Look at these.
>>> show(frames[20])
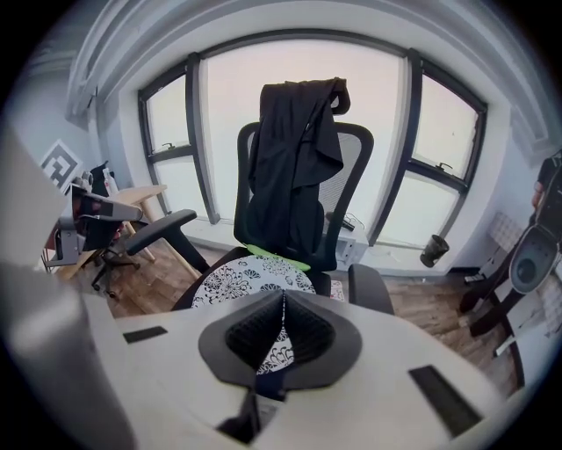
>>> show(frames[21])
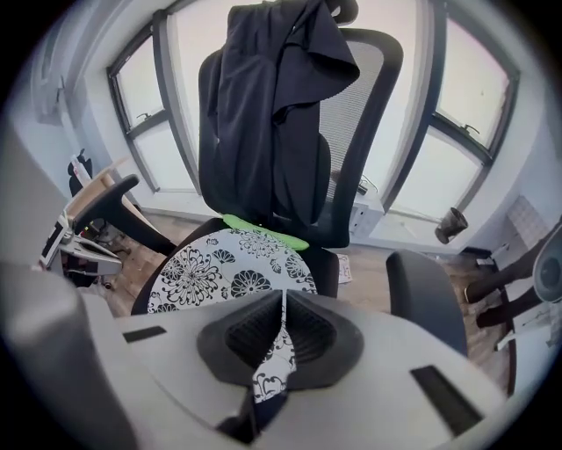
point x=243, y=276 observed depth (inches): 12
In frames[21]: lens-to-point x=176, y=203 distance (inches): 46
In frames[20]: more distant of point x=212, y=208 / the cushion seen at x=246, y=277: point x=212, y=208
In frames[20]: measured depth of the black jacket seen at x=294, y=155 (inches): 16
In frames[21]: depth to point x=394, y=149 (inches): 25
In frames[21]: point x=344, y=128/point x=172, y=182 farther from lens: point x=172, y=182
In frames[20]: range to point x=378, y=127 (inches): 27
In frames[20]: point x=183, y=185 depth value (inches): 51
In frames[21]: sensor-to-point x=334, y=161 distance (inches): 9
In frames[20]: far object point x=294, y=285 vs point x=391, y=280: point x=391, y=280
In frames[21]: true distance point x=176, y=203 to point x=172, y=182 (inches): 12
